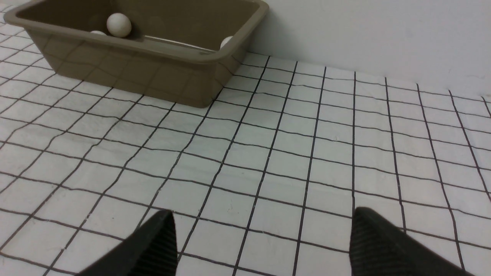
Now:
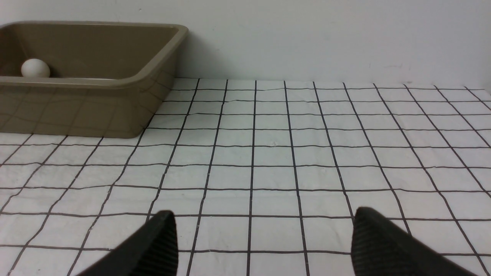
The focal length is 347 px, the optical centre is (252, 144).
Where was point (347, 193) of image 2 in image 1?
[403, 203]
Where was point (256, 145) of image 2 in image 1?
[317, 137]
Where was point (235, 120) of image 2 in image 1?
[300, 106]
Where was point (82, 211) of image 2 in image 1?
[153, 171]
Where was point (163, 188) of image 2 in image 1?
[225, 164]
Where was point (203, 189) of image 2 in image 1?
[262, 172]
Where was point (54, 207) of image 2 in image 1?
[129, 163]
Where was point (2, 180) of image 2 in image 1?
[85, 128]
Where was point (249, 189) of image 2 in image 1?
[305, 180]
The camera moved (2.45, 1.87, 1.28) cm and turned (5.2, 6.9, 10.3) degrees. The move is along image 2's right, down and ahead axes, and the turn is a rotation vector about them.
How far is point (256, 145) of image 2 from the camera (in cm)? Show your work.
Same point in image 1: (317, 137)
Lens distortion: small
With the camera's turn undone = (317, 137) rotated by (-5.2, -6.9, -10.3) degrees = (275, 161)
Parallax in x = 275 - 256 = 19 px
Pixels from centre = 275 - 252 = 23 px
Depth = (focal length * move right - pixels from centre * move ahead) / parallax = (347 * 2.45 - 23 * 1.28) / 19 = (850.15 - 29.44) / 19 = 820.71 / 19 = 43.2 cm
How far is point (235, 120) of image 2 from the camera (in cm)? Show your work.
Same point in image 1: (300, 106)
Lens distortion: small
With the camera's turn undone = (300, 106) rotated by (-5.2, -6.9, -10.3) degrees = (253, 134)
Parallax in x = 253 - 235 = 18 px
Pixels from centre = 253 - 252 = 1 px
Depth = (focal length * move right - pixels from centre * move ahead) / parallax = (347 * 2.45 - 1 * 1.28) / 18 = (850.15 - 1.28) / 18 = 848.87 / 18 = 47.2 cm
